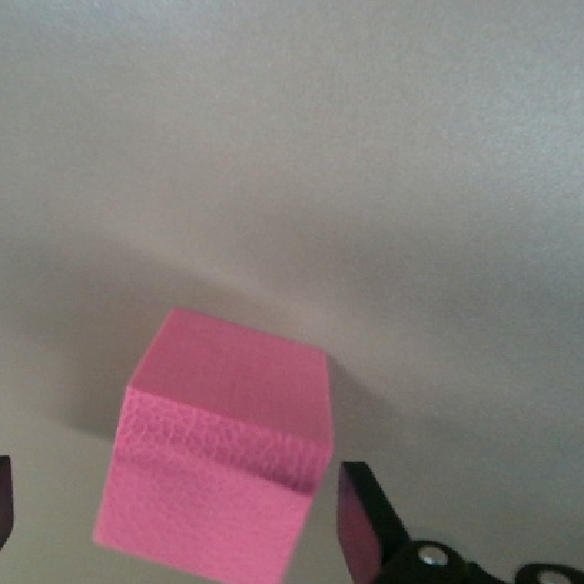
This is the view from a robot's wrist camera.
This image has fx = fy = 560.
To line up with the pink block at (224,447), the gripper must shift right.
